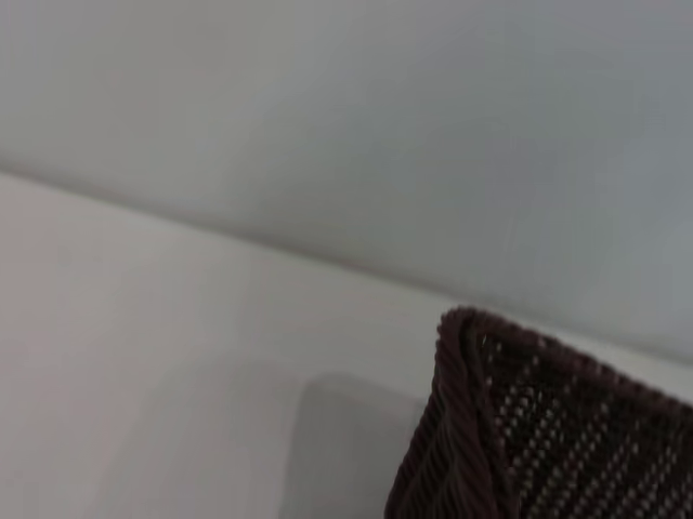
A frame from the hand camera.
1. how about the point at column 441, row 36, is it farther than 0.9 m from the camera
No.
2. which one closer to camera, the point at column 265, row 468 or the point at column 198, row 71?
The point at column 265, row 468.
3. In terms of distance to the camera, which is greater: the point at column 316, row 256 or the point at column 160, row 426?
The point at column 316, row 256.
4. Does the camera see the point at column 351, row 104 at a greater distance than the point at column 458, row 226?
No.
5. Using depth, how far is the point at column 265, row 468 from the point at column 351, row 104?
Roughly 0.228 m.
